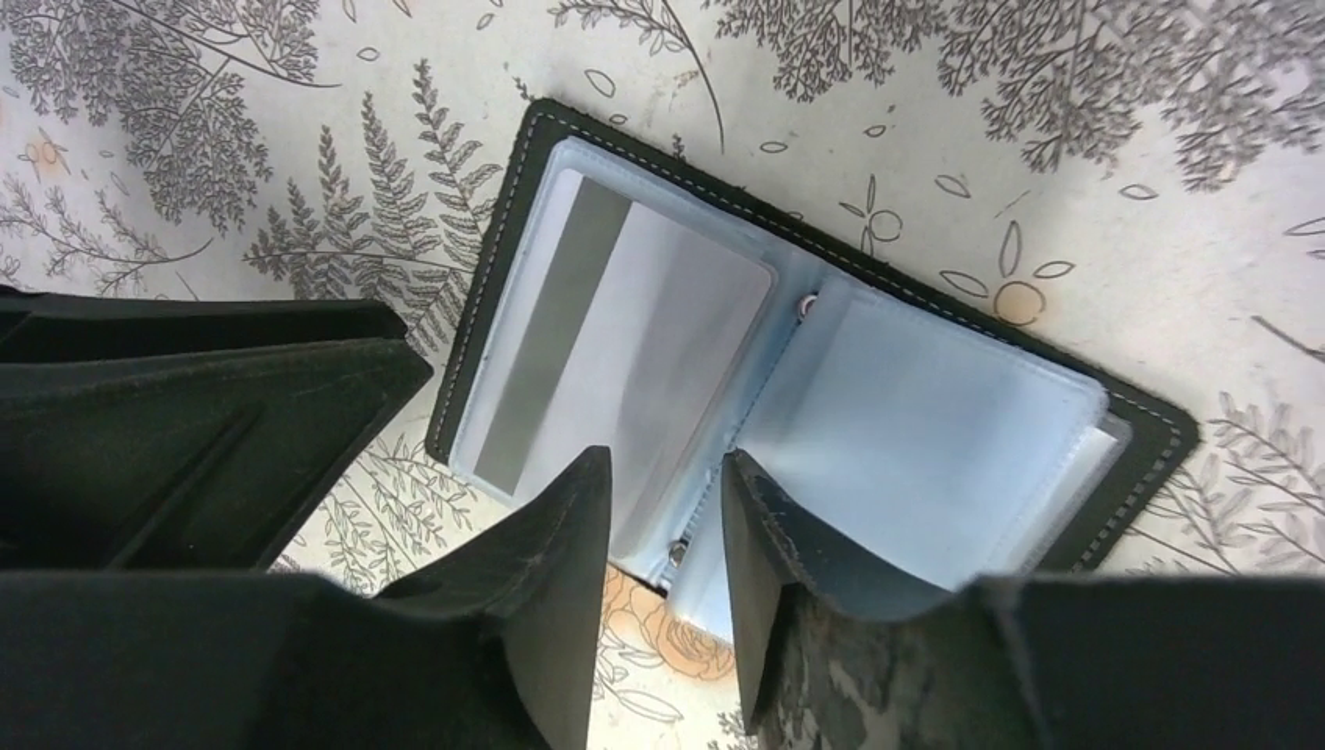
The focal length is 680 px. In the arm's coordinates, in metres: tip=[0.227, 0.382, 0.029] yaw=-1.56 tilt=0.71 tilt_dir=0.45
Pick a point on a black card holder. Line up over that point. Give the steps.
Black card holder: pixel (674, 308)
Going straight down, the gripper lands at: (689, 443)
Error right in the image ≈ -0.003 m
Error up in the image ≈ 0.033 m
Image right, in the arm's axes = (cos(yaw), sin(yaw)) = (cos(-1.56), sin(-1.56)) = (0.011, -1.000)
Image up, in the arm's axes = (-sin(yaw), cos(yaw)) = (1.000, 0.011)
Move = error right × image right + error up × image up = -0.003 × (0.011, -1.000) + 0.033 × (1.000, 0.011) = (0.033, 0.003) m
Target = tip + move = (0.227, 0.382) + (0.033, 0.003) = (0.260, 0.385) m
Length of the move = √(0.033² + 0.003²) = 0.033 m
Lined up before moving (within 0.02 m)? 0.033 ≥ 0.02, so no
